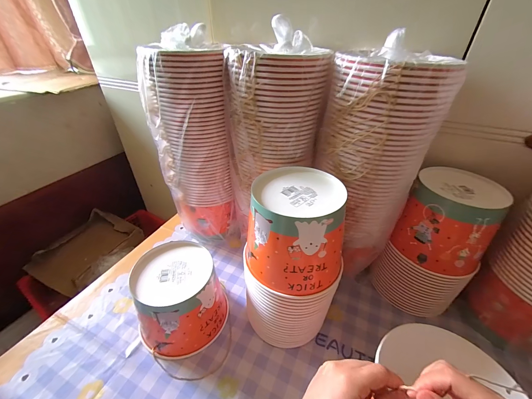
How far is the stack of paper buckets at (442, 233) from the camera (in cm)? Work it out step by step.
Edge pixels: (473, 172), (404, 311)
Real size ≈ 29.2 cm
Size in pixels = √((473 - 404)² + (311 - 172)²) = 155 px
Focal length ≈ 240 px
Distance from the camera = focal length · real size / size in pixels = 240 · 29.2 / 155 = 45.2 cm
